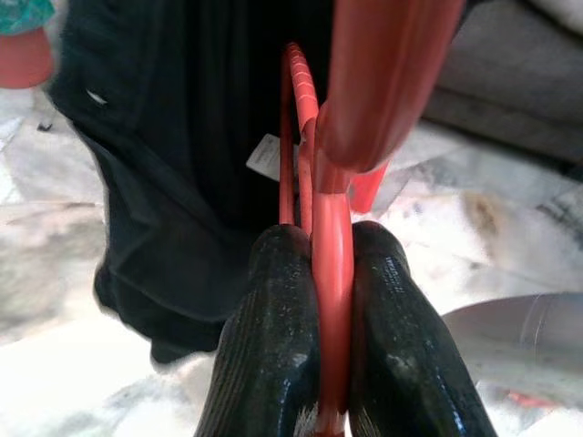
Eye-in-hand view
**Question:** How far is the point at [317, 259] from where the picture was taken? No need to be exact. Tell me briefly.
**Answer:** About 70 millimetres.

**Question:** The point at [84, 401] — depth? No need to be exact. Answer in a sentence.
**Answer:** Its depth is about 651 millimetres.

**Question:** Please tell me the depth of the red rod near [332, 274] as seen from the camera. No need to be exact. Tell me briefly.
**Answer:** Close to 69 millimetres.

